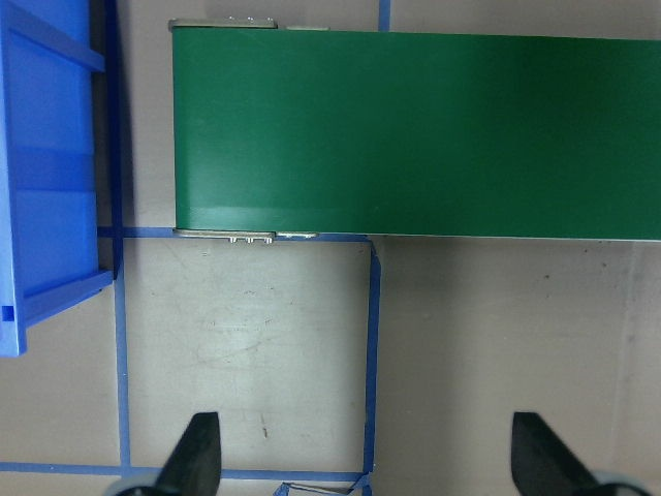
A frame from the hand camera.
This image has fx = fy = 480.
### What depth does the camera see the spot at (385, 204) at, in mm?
Its depth is about 372 millimetres.

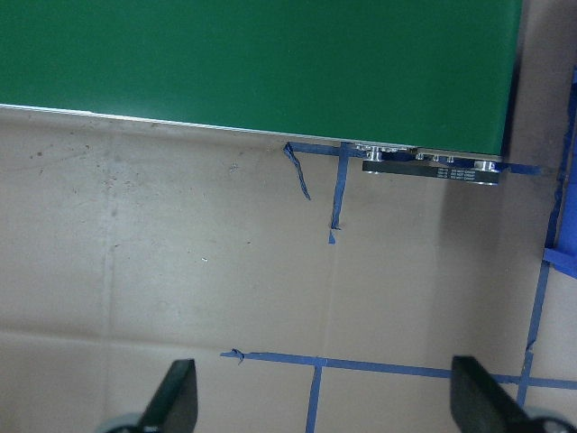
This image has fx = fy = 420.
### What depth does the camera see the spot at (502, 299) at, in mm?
Its depth is about 472 millimetres.

